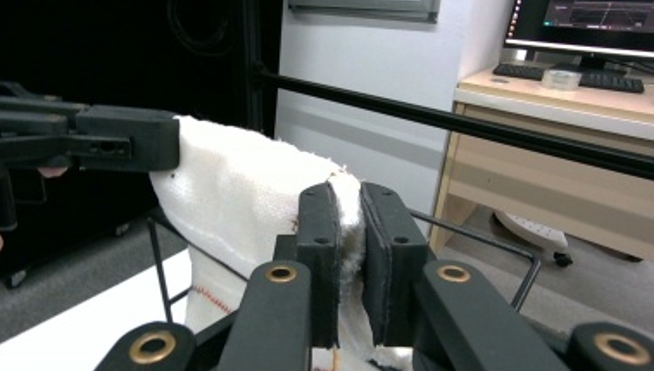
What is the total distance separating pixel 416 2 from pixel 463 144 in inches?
19.97

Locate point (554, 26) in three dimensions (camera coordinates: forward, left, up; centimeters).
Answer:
(139.6, -83.0, 57.9)

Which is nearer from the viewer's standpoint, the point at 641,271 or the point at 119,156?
the point at 119,156

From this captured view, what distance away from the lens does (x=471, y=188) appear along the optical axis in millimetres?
1403

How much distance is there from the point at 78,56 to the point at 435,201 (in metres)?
1.31

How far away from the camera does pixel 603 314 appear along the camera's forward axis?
4.477ft

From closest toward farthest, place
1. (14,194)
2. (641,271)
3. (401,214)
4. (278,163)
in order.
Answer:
(401,214) → (278,163) → (14,194) → (641,271)

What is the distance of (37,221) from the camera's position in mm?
1302

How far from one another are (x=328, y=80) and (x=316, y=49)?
0.13 metres

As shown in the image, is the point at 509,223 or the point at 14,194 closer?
the point at 14,194

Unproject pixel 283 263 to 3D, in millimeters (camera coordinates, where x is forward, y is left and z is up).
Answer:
(73, 8, -15)

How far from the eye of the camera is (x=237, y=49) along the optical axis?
136.7cm

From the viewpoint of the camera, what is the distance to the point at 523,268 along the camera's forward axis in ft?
5.18

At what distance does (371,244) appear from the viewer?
0.286 feet

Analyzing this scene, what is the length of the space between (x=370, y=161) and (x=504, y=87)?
0.57 m

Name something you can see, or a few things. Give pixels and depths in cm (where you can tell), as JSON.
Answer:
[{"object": "rack wire", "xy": [477, 237]}, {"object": "towel", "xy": [235, 194], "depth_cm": 15.5}]

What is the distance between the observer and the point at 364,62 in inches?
56.10

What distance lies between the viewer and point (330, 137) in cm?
167.8
